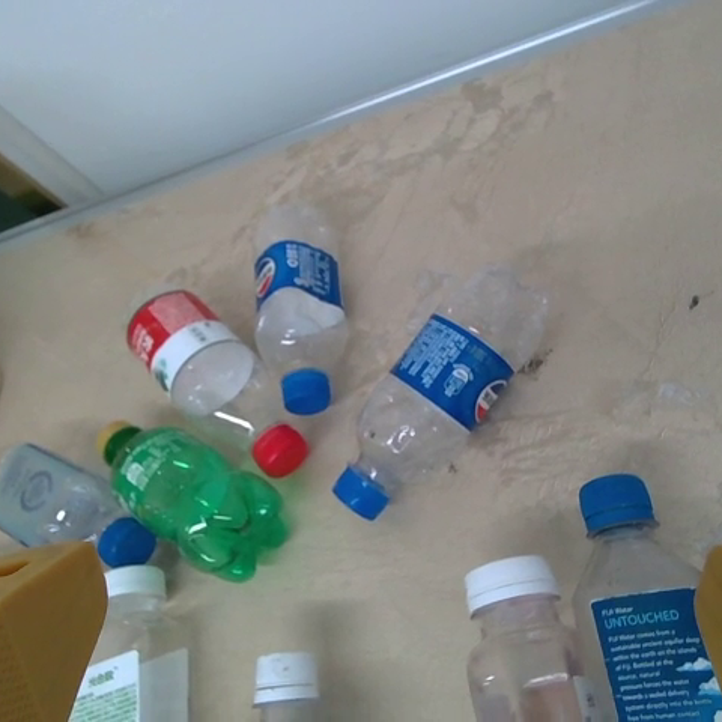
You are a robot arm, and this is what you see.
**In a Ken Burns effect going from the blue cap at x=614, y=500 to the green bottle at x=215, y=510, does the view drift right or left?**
Left

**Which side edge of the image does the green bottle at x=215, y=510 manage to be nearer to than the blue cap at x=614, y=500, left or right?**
Left

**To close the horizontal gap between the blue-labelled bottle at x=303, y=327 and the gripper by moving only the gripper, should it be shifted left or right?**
Left

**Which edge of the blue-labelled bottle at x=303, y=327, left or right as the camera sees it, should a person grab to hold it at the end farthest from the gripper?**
Left

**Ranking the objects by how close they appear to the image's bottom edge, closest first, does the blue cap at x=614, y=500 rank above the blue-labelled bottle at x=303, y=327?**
Yes

